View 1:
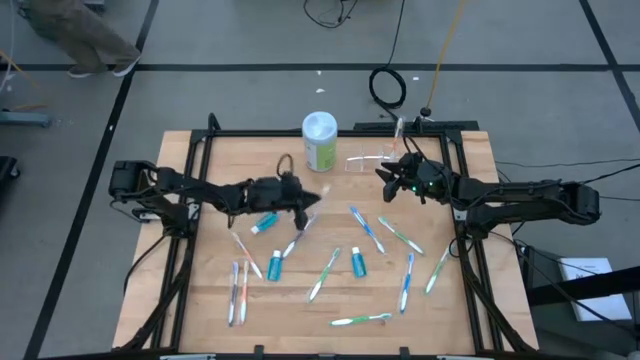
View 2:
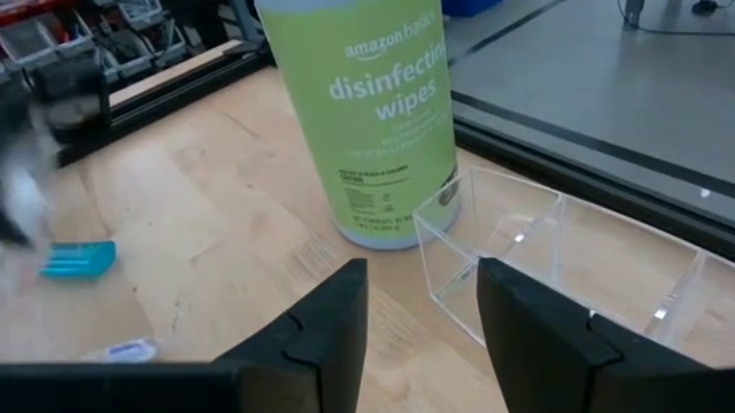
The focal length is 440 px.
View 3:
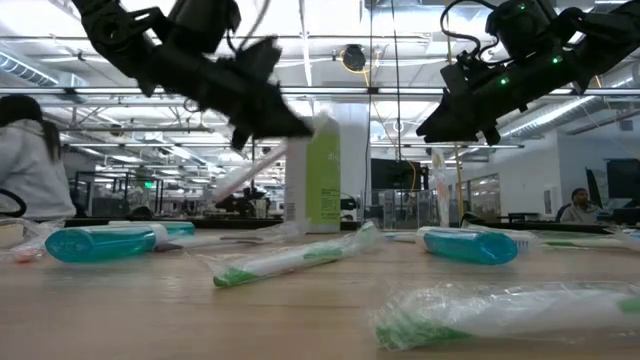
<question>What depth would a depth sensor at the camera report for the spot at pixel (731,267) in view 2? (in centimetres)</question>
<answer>26.1 cm</answer>
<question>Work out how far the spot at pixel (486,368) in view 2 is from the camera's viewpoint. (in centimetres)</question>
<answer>25.2 cm</answer>
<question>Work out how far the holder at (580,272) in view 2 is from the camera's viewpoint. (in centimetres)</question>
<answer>28.5 cm</answer>
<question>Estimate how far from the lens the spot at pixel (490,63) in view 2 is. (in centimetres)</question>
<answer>236.2 cm</answer>
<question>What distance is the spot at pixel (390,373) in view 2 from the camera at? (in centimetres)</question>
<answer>26.2 cm</answer>
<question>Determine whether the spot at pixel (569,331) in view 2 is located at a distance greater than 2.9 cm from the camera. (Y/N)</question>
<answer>Y</answer>
